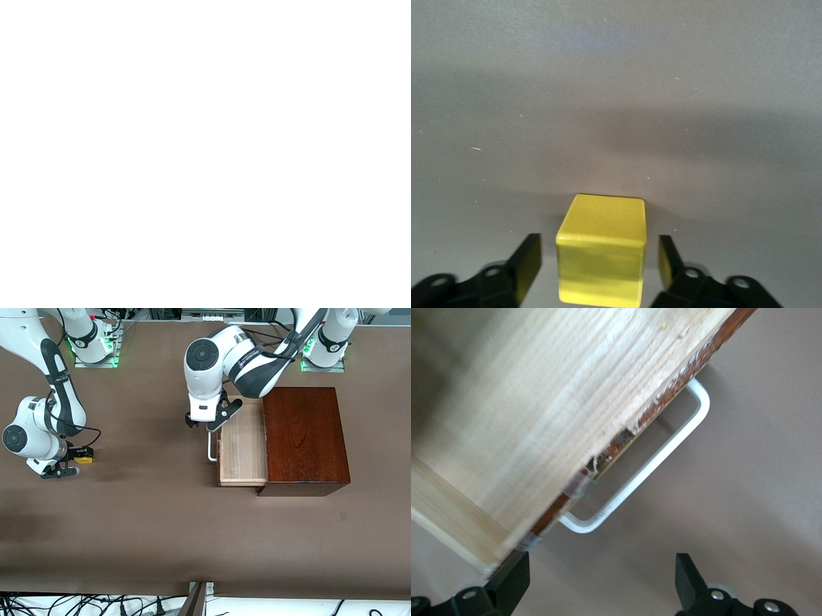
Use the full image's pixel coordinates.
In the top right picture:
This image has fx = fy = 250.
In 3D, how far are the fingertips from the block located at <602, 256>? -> Something like 26 mm.
